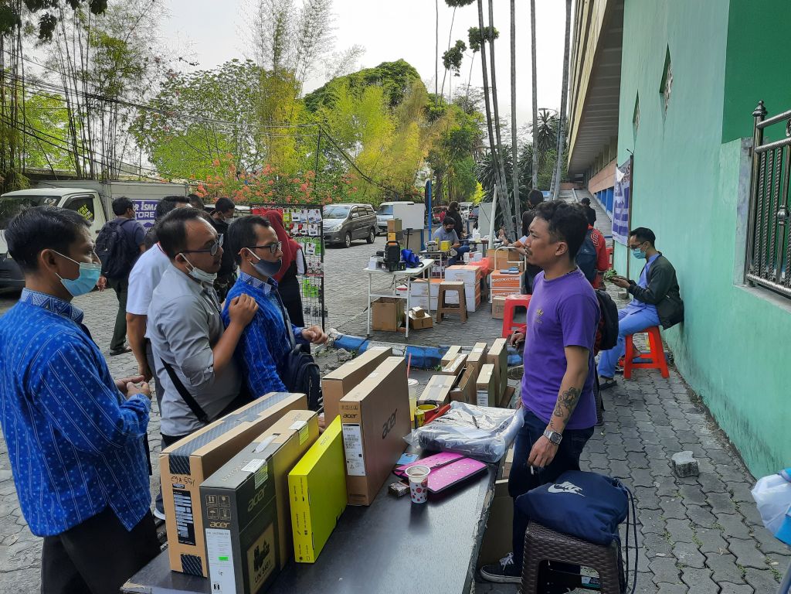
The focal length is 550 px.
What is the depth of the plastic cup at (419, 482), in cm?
201.0
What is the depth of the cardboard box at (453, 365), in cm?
395.1
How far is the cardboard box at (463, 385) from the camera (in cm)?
366.2
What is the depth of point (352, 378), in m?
2.143
